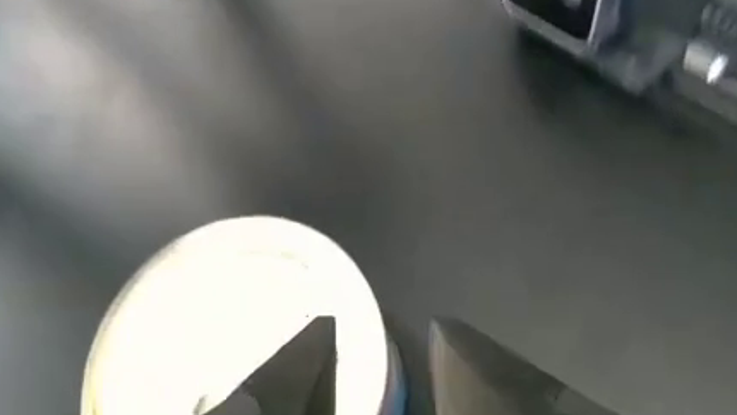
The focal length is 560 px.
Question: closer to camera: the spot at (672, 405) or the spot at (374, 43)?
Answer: It's the spot at (672, 405).

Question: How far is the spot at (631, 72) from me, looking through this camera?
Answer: I'd say 201 millimeters.

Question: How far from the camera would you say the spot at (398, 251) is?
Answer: Somewhere near 196 millimeters.

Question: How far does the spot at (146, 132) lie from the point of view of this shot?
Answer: 259 millimeters.

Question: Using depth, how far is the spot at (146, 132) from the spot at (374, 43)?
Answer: The distance is about 113 millimeters.

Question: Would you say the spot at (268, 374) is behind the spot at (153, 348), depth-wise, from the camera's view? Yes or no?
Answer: no

